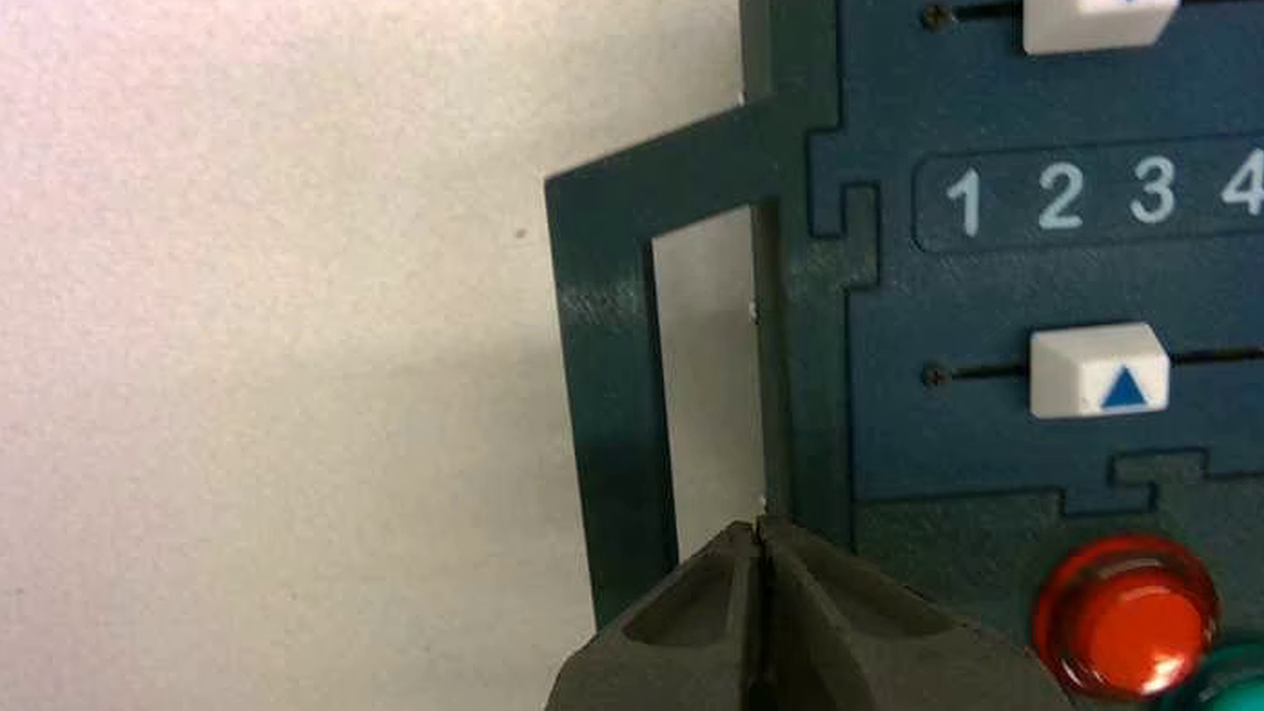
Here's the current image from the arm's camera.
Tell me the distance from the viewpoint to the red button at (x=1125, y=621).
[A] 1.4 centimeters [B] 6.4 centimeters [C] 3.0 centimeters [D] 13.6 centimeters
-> [D]
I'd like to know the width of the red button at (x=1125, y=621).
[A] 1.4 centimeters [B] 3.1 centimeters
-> [B]
